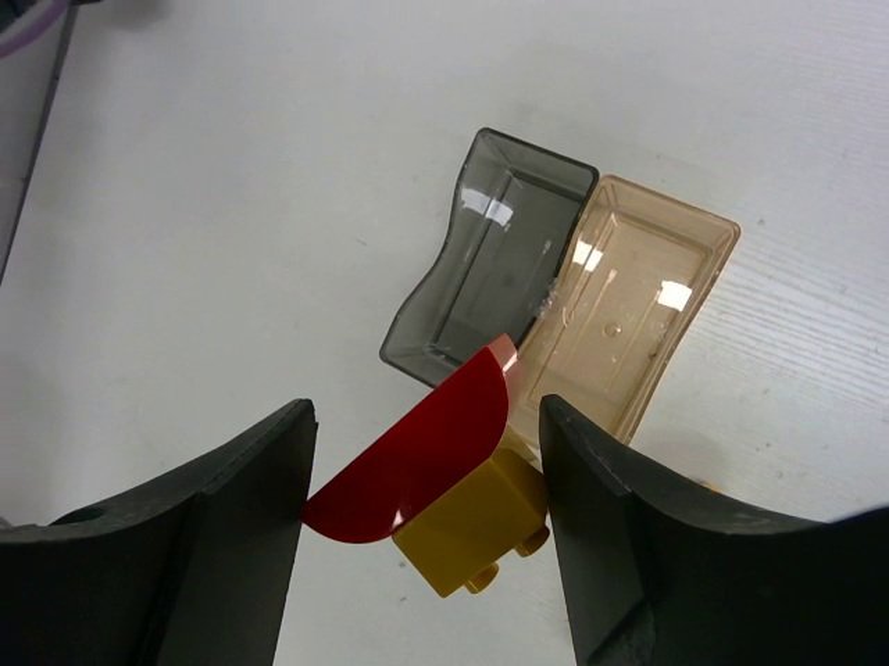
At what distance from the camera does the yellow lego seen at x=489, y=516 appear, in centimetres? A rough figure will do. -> 12 cm
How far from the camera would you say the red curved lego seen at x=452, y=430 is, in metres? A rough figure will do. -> 0.12 m
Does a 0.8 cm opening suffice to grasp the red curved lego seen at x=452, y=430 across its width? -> no
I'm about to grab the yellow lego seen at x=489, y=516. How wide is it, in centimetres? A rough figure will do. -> 2 cm
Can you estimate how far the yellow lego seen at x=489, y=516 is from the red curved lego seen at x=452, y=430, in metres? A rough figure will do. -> 0.02 m
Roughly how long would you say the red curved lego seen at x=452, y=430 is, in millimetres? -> 59 mm
